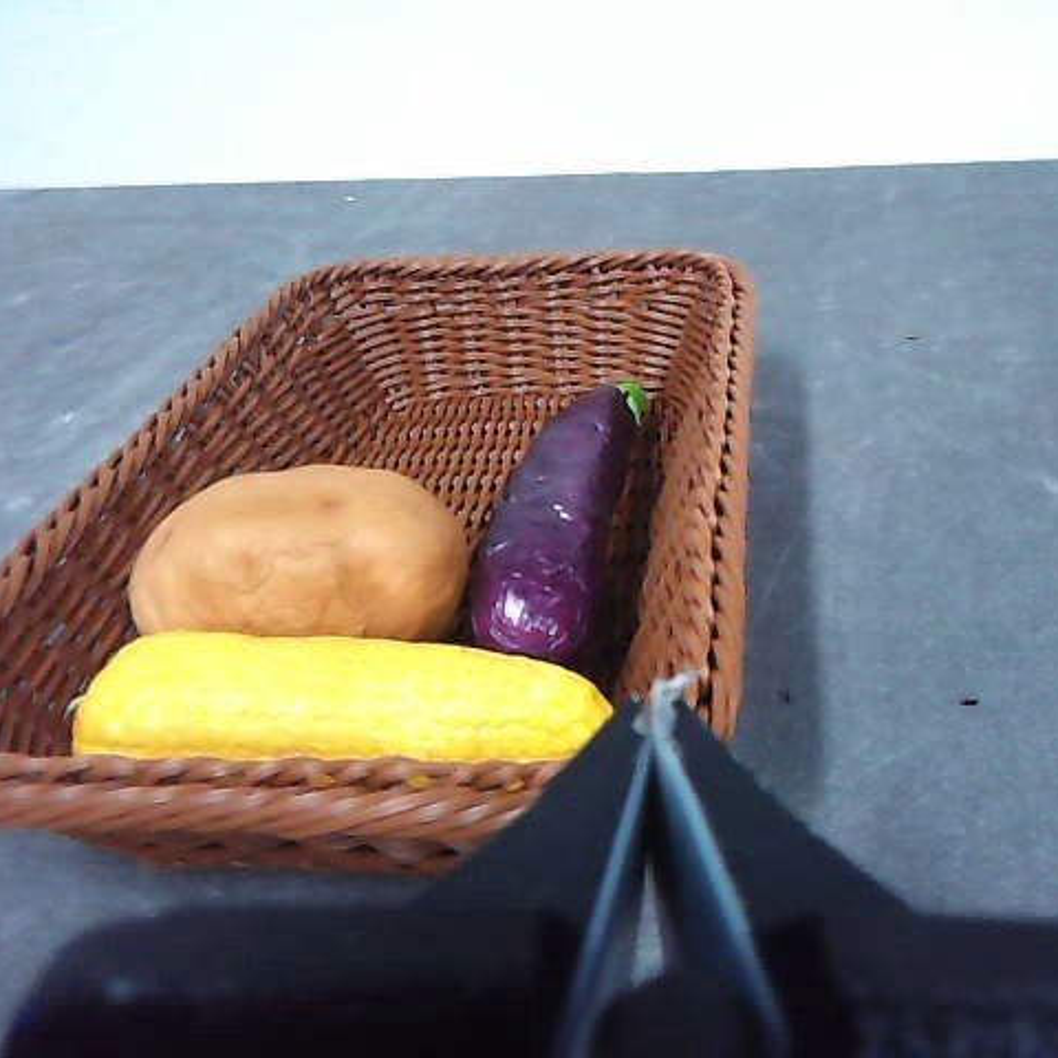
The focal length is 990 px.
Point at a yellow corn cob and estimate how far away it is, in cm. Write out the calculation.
Pixel: (340, 697)
Opposite edges: (82, 694), (605, 700)
Size in the image = √((605 - 82)² + (700 - 694)²) = 523 px
Physical size ≈ 12.2 cm
Depth = focal length × physical size / size in the image = 990 × 12.2 / 523 = 23.1 cm
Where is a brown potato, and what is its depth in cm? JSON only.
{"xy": [298, 552], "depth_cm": 25.2}
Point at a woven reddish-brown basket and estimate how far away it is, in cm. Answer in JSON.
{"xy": [382, 333], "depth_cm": 41.9}
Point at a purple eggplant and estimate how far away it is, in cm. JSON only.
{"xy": [554, 530], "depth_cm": 27.4}
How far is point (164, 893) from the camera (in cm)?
24.9
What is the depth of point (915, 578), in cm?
33.1
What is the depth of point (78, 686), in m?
0.261
